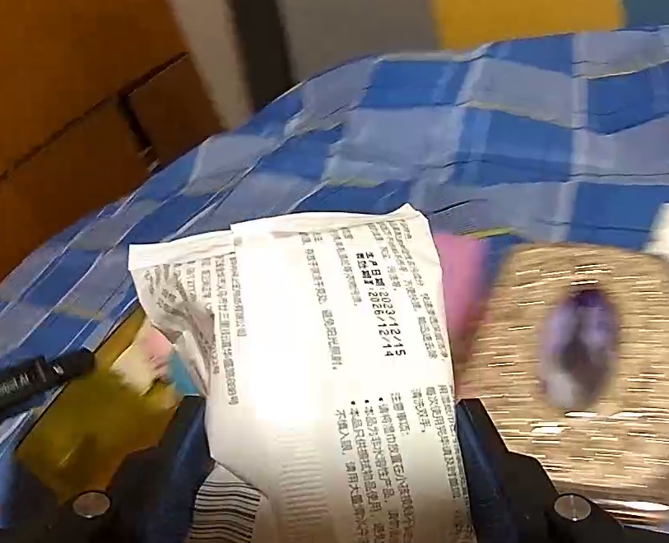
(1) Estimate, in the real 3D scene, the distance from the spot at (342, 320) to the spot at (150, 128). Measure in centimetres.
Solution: 143.4 centimetres.
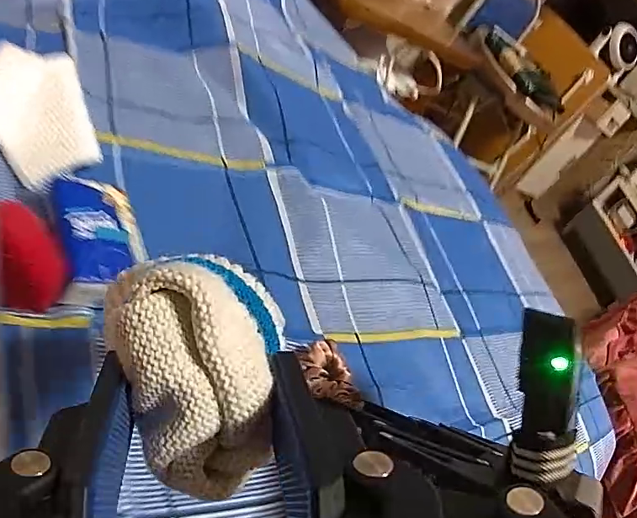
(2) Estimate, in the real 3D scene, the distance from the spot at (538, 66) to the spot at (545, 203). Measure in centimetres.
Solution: 97.8 centimetres.
